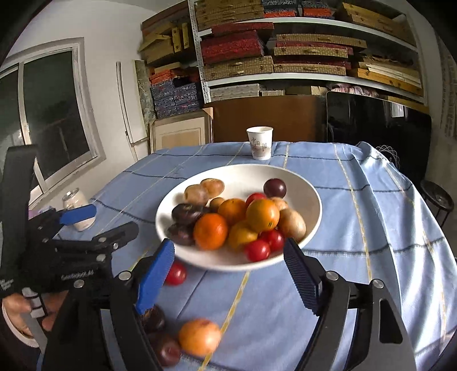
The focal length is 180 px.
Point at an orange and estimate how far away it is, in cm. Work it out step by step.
Pixel: (211, 227)
Opposite edges: (210, 213), (210, 250)
Span in pixels = 250 - 213 = 37 px
Physical span ≈ 4.6 cm
Depth = focal length × physical span / span in pixels = 180 × 4.6 / 37 = 22.4 cm
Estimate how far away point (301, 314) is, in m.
0.139
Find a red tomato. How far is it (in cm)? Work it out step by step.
Pixel: (256, 250)
Opposite edges: (245, 254), (269, 246)
Span in pixels = √((269 - 245)² + (254 - 246)²) = 25 px
Physical span ≈ 2.7 cm
Depth = focal length × physical span / span in pixels = 180 × 2.7 / 25 = 19.4 cm
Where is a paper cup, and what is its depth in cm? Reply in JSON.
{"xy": [260, 135], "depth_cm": 43.9}
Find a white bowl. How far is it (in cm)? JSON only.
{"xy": [243, 179], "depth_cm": 36.5}
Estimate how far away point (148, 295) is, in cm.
6.6
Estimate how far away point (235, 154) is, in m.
0.543
